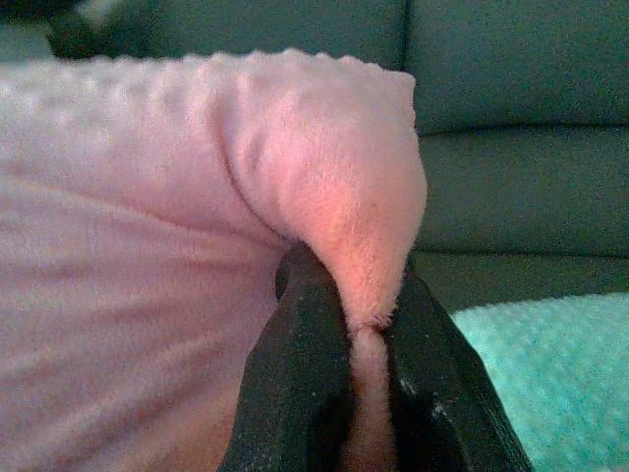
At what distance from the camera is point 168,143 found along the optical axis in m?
0.10

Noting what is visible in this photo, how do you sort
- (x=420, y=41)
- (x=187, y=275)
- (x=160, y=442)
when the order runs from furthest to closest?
(x=420, y=41), (x=187, y=275), (x=160, y=442)

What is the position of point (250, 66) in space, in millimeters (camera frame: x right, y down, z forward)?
(-19, -48, 117)

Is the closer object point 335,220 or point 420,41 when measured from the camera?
point 335,220

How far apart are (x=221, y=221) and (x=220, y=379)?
3.9 centimetres

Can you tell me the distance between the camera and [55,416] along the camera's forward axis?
2.98 inches

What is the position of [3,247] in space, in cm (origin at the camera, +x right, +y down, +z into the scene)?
(-7.1, 0.4, 9.0)

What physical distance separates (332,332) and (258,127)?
56 mm

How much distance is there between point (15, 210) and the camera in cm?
9.6

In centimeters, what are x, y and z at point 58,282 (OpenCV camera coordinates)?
(-5.7, 1.1, 8.9)

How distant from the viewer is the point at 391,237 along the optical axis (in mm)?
72

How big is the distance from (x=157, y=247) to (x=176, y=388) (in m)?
0.04

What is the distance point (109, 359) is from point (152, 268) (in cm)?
2.3

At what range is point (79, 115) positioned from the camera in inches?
4.35

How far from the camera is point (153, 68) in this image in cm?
12.5

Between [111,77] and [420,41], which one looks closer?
[111,77]

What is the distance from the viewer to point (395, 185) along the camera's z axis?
0.254ft

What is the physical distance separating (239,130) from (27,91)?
6.9 cm

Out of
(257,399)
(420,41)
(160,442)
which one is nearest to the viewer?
(257,399)

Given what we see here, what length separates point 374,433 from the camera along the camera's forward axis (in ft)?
0.21

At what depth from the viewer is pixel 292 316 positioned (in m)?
0.07

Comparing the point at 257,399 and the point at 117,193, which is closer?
the point at 257,399

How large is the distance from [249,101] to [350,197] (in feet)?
0.15
